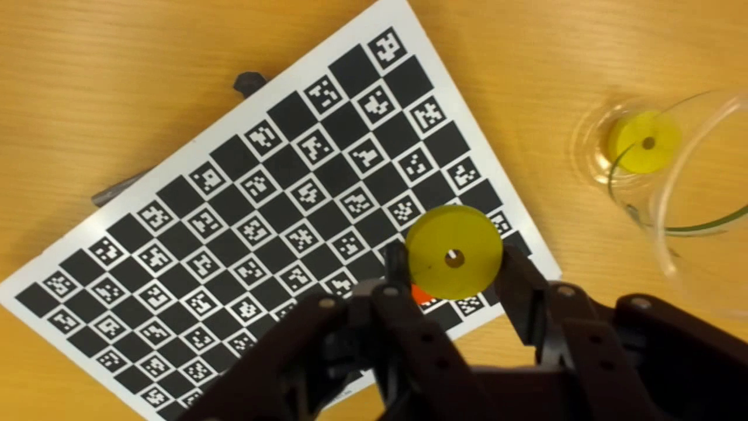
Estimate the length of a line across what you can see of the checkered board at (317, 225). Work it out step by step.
Actual size ~ 30.0 cm
Edges: (78, 364), (480, 132)
Apparent size = sqrt((480 - 78)**2 + (364 - 132)**2) = 464 px
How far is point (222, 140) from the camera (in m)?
0.23
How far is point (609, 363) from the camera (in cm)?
9.0
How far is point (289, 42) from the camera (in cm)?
23.5
